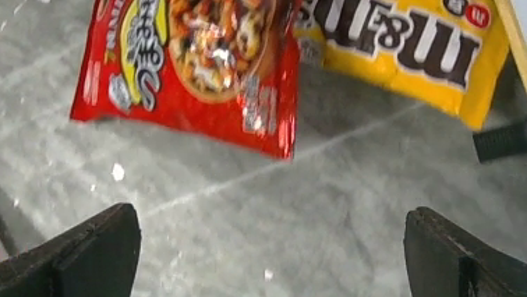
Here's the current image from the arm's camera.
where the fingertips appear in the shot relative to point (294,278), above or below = above
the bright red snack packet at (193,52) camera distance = 22.0 centimeters
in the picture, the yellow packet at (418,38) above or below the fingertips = above
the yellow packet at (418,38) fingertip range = 10.9 centimeters
